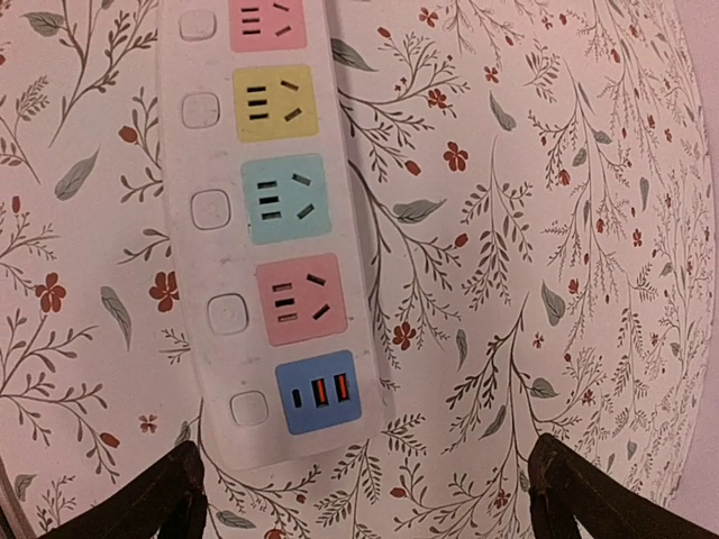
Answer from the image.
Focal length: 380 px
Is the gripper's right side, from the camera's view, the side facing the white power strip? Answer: no
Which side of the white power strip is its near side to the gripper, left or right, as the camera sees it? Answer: right
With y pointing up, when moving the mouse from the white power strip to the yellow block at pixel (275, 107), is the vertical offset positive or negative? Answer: positive
